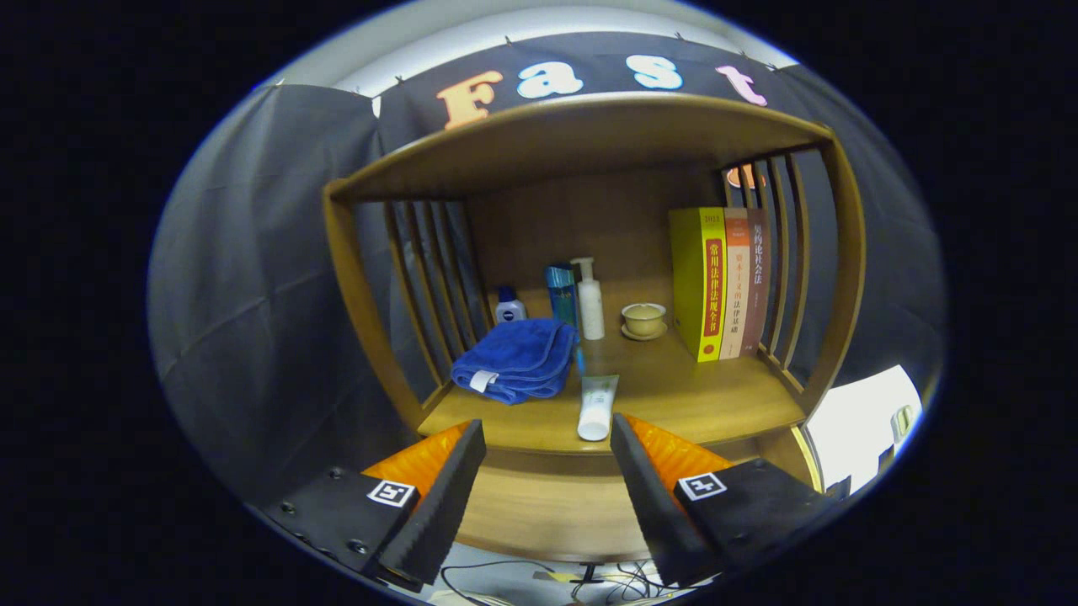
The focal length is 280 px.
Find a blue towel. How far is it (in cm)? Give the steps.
Pixel: (522, 352)
Edge pixels: (452, 371), (571, 355)
Size in pixels = sqrt((571 - 452)^2 + (371 - 355)^2) = 120 px
Actual size ≈ 20.1 cm
Distance from the camera = focal length * actual size / size in pixels = 280 * 20.1 / 120 = 46.9 cm
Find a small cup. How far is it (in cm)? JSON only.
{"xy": [642, 314], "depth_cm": 52.6}
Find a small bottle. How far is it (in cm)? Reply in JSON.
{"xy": [510, 312], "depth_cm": 62.2}
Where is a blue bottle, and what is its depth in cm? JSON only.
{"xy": [559, 272], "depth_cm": 52.4}
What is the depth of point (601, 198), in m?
0.530
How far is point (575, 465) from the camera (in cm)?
35.8
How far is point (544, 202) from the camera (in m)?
0.558
